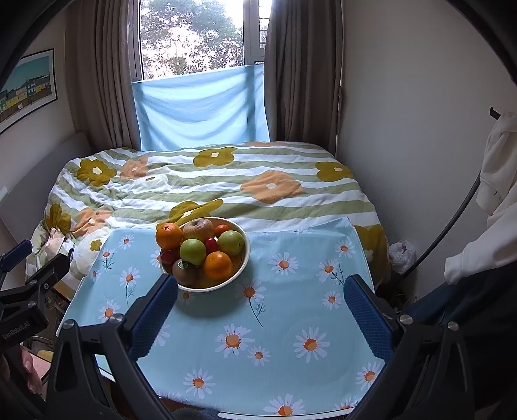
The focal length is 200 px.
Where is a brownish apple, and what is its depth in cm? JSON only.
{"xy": [197, 228], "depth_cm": 39.9}
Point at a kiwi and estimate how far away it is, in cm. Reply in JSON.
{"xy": [184, 271], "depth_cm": 35.4}
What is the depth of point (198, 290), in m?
0.33
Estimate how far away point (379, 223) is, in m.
0.69
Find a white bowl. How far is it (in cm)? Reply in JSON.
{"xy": [245, 255], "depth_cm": 40.5}
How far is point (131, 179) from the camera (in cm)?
106.4
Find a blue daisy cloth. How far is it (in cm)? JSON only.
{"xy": [290, 322], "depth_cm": 32.1}
